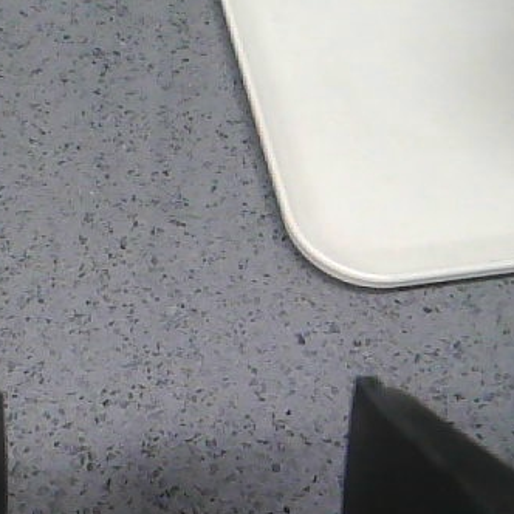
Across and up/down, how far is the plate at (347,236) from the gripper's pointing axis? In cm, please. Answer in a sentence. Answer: It's 6.8 centimetres to the right and 2.1 centimetres down in the gripper's frame.
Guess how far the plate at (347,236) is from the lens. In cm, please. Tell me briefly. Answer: Estimated at 29.5 centimetres.
